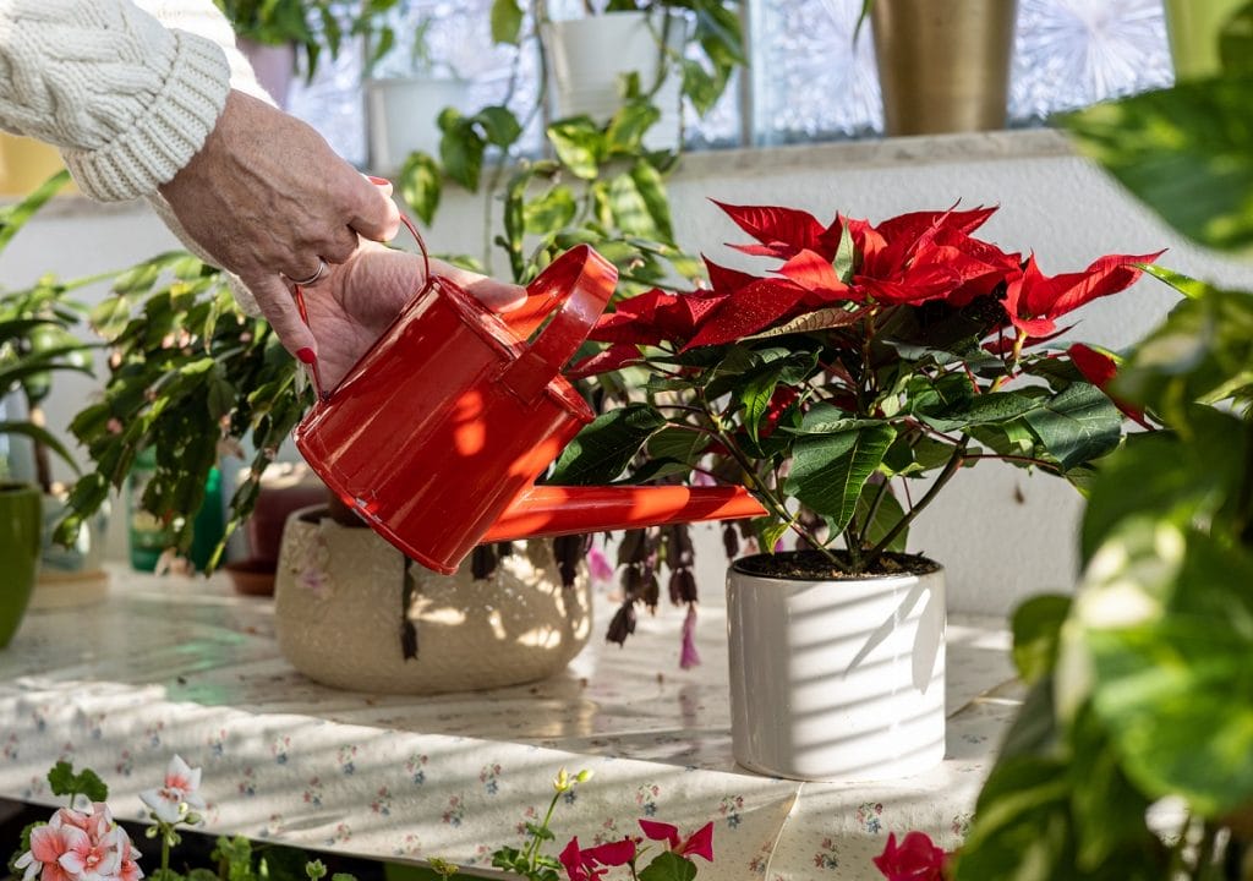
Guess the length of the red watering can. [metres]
Roughly 0.27 meters.
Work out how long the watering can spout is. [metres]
Roughly 0.15 meters.
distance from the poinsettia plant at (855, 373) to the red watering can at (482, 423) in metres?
Roughly 0.23 meters.
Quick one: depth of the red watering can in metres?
Roughly 1.25 meters.
